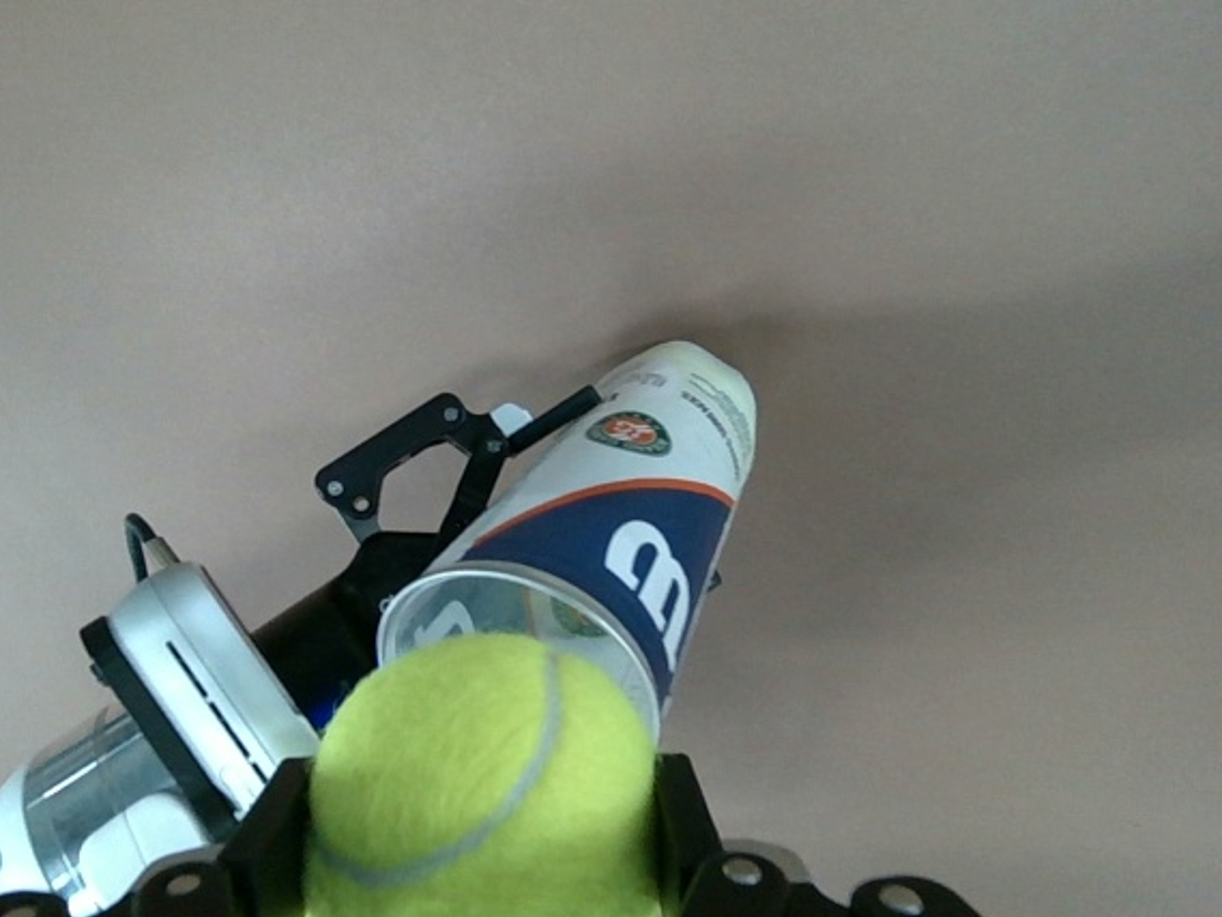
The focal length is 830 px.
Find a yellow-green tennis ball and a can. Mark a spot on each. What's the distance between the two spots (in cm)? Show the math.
Yellow-green tennis ball: pixel (479, 868), depth ≈ 12.0 cm
Can: pixel (593, 557), depth ≈ 21.0 cm
Difference in the image plane ≈ 4.4 cm
Depth difference = 21.0 − 12.0 = 9.0 cm
Distance = √(difference in the image plane² + depth difference²) = √(4.4² + 9.0²) = 10.0 cm
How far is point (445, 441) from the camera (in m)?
0.312
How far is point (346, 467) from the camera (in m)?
0.317
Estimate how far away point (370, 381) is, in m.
0.450
